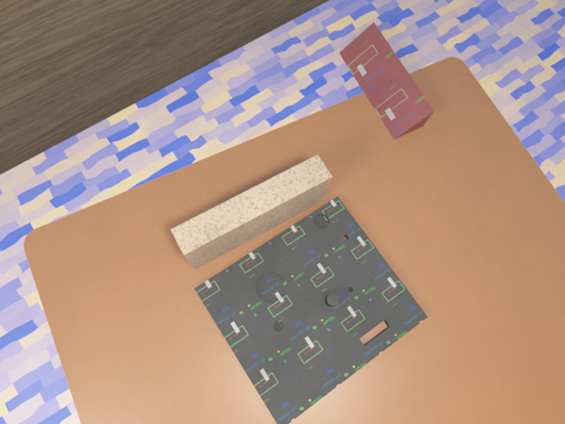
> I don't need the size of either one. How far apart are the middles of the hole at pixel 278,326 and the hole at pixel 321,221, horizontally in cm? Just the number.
12
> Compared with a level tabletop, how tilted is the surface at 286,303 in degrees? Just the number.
0
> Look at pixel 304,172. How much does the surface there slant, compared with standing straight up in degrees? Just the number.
90
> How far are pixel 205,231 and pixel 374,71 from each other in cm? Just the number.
30
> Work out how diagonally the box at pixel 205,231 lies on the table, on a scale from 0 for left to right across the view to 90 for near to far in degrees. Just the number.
30
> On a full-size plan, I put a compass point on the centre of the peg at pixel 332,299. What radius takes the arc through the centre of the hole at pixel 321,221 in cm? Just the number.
9
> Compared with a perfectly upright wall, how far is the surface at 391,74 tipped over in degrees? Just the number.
50
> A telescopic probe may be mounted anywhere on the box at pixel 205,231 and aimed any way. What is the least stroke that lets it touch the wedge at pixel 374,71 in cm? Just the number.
12
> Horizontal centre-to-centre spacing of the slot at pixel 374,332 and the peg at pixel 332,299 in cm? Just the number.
6
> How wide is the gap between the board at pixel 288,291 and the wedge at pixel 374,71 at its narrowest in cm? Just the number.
11
